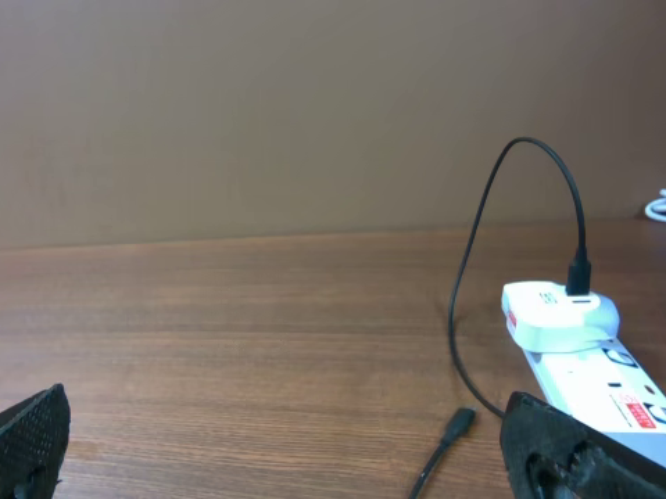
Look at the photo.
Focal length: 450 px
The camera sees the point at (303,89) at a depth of 21.7 inches.
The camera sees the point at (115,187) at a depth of 24.7 inches.
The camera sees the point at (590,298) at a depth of 13.5 inches.
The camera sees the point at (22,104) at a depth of 22.9 inches.
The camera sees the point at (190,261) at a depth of 23.3 inches.
